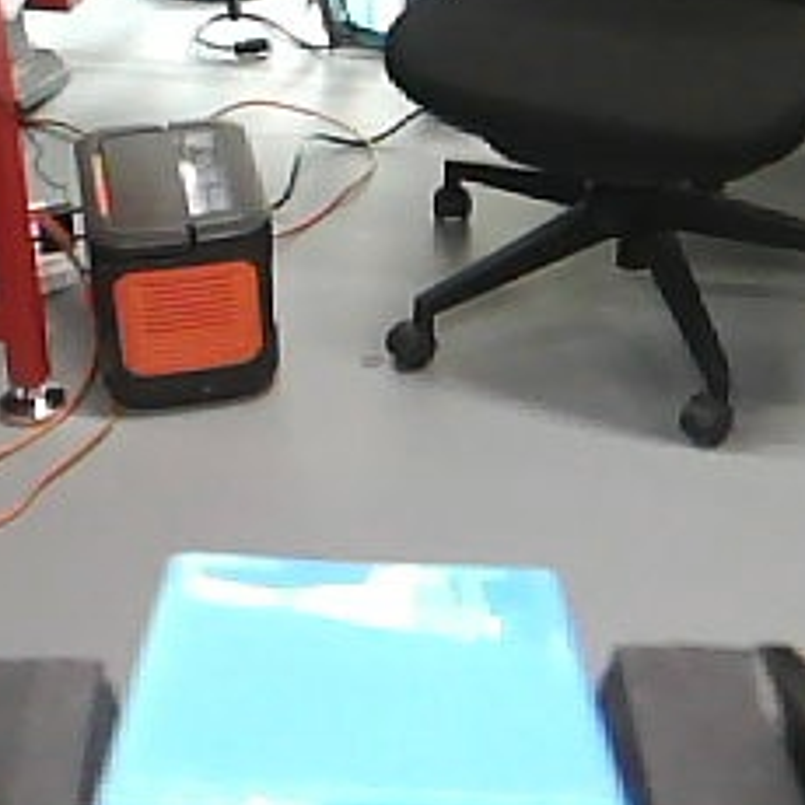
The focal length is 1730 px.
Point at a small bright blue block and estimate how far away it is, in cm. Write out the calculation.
Location: (400, 701)
Opposite edges: (109, 763), (626, 794)
Span in the image = √((626 − 109)² + (794 − 763)²) = 518 px
True span ≈ 2.9 cm
Depth = focal length × true span ÷ span in the image = 1730 × 2.9 ÷ 518 = 9.7 cm
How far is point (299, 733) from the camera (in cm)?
9.8
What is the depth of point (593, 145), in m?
1.85
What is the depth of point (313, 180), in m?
2.61
